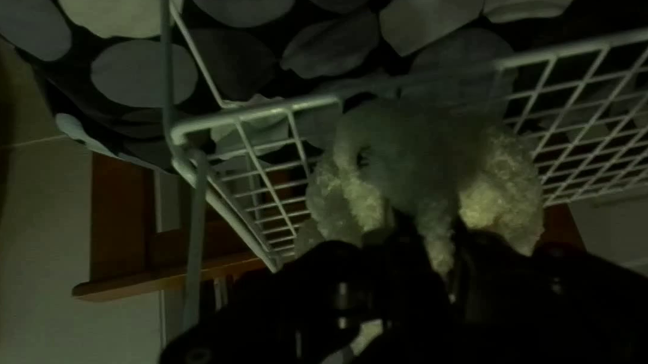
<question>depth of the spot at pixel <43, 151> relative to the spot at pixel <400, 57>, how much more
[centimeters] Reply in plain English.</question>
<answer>Subtracting the depth of the spot at pixel <400, 57> from that of the spot at pixel <43, 151> gives 111 centimetres.</answer>
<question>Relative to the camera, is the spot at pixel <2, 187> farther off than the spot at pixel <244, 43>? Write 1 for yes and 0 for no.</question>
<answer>1</answer>
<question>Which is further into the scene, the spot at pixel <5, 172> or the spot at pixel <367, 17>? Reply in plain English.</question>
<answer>Of the spot at pixel <5, 172> and the spot at pixel <367, 17>, the one farther from the camera is the spot at pixel <5, 172>.</answer>
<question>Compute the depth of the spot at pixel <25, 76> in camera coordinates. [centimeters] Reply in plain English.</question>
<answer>The depth at the spot at pixel <25, 76> is 149 centimetres.</answer>
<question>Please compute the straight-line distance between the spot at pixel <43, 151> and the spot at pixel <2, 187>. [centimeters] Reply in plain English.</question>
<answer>The real-world distance between the spot at pixel <43, 151> and the spot at pixel <2, 187> is approximately 17 centimetres.</answer>
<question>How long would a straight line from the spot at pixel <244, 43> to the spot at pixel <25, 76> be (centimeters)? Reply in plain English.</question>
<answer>Measured point to point, the spot at pixel <244, 43> and the spot at pixel <25, 76> are 146 centimetres apart.</answer>
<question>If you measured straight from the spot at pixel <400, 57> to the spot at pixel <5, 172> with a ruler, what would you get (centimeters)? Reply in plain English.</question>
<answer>The direct distance between the spot at pixel <400, 57> and the spot at pixel <5, 172> works out to 157 centimetres.</answer>
